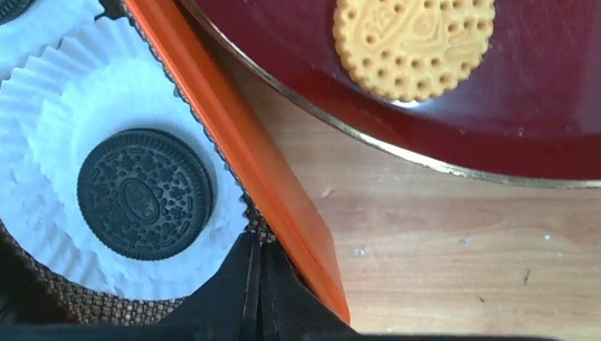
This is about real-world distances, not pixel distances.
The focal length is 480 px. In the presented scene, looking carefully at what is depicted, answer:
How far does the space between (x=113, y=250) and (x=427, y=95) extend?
4.52 inches

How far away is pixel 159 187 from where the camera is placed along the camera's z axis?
6.02 inches

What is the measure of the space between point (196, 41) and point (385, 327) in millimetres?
130

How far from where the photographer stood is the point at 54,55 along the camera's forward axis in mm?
148

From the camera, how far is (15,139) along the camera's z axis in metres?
0.155

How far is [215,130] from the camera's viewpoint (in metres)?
0.113

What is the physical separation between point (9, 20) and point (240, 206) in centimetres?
9.2

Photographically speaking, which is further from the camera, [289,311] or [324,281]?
[324,281]

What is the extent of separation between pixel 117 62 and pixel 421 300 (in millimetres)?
140

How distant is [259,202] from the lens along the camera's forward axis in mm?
118

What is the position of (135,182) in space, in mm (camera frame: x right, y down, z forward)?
(-54, 4, 153)

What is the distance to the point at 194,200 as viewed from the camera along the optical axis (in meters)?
0.154

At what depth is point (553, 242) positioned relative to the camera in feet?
0.605

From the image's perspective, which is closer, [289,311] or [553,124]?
[289,311]

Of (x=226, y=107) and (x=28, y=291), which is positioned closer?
(x=226, y=107)

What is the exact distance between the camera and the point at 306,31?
0.156 meters

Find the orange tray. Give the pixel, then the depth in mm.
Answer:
(225, 107), 117 mm

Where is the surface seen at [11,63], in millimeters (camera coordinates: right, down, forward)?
(-94, -35, 150)
